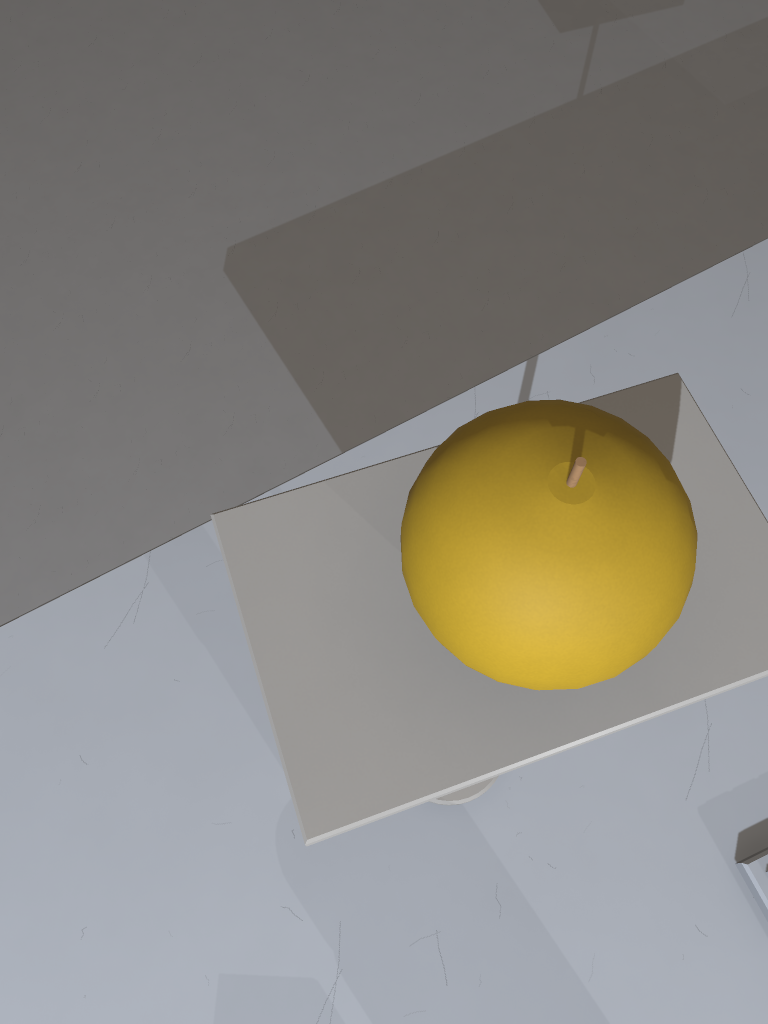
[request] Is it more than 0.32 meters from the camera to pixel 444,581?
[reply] no
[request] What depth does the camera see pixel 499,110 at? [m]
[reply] I'd estimate 1.83 meters.
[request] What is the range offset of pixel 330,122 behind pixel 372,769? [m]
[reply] Looks like 1.57 meters.
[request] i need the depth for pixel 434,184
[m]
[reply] I'd say 1.73 meters.
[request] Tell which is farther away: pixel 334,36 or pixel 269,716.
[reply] Looks like pixel 334,36.
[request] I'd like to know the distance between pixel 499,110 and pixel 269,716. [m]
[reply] Estimated: 1.87 meters.
